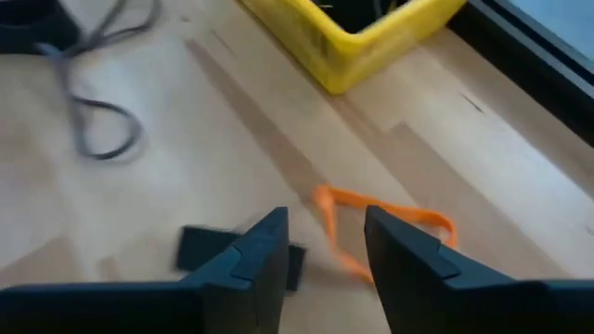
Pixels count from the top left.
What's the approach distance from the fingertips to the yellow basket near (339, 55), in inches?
About 1.5 in along the axis.

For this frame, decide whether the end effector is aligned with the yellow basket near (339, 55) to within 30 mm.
no

